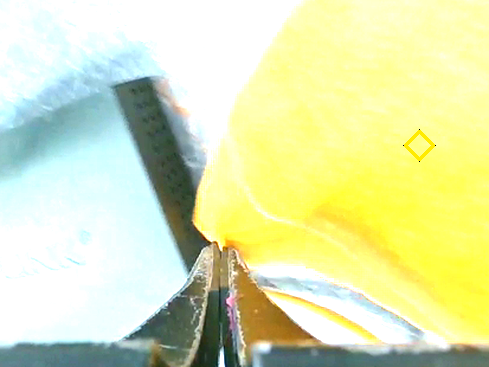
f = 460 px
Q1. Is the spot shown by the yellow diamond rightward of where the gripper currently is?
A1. Yep

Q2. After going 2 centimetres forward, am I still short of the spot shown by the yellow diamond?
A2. Nope

